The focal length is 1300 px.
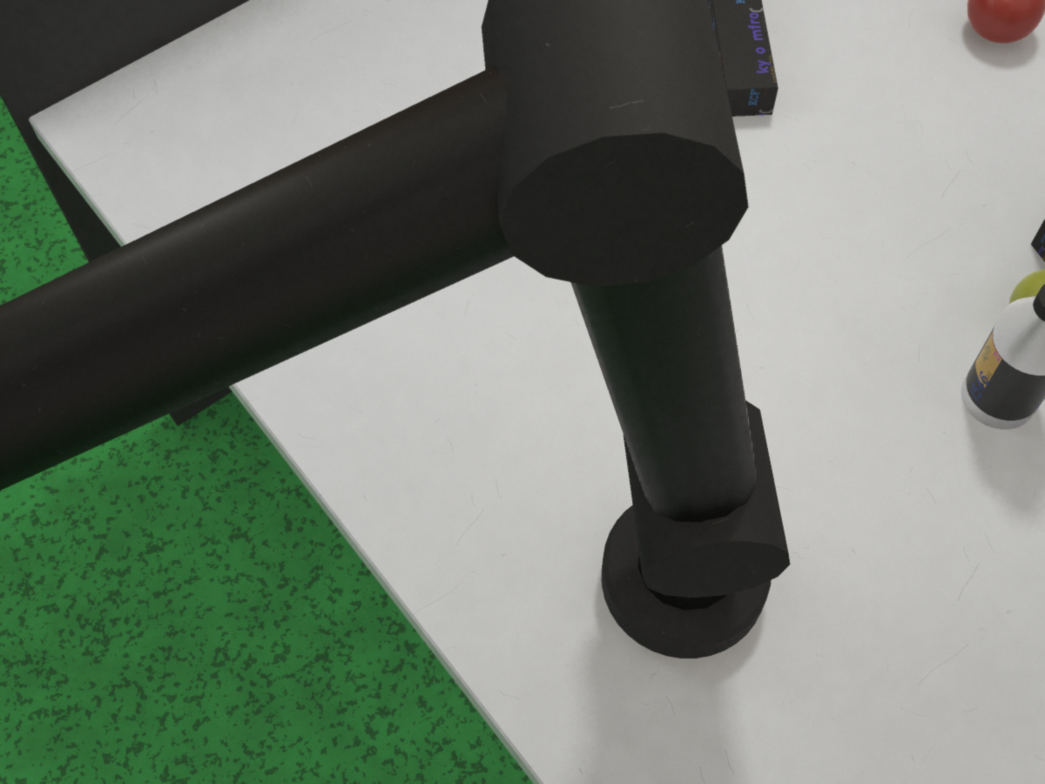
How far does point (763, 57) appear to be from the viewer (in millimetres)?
1182

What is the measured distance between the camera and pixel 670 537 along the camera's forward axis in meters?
0.793

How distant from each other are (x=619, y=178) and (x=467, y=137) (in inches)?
2.44

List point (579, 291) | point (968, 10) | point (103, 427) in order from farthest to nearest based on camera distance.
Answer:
point (968, 10) > point (579, 291) > point (103, 427)

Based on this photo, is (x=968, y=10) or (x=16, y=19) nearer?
(x=16, y=19)

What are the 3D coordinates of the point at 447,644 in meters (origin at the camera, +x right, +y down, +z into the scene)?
(-0.055, 0.185, 0.953)

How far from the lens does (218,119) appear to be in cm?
120.3

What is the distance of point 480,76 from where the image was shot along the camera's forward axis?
19.79 inches

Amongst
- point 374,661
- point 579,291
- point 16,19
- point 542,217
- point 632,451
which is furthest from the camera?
point 374,661

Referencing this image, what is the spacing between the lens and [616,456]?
40.40 inches

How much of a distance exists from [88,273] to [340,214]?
0.373ft

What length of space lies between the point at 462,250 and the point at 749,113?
0.754m

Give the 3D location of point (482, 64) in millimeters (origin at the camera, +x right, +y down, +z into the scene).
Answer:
(-38, -312, 1232)

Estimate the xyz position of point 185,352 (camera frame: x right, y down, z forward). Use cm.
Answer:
(-13.4, -1.6, 51.6)

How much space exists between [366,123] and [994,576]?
670mm

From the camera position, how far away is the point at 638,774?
0.905 m

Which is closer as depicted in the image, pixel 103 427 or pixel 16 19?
pixel 103 427

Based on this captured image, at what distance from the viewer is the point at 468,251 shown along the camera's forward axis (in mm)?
505

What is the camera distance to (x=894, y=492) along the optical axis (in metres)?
1.007

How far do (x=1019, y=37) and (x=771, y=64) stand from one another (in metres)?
0.241

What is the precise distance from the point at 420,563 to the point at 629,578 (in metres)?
0.162

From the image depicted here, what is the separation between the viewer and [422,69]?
1.230 metres
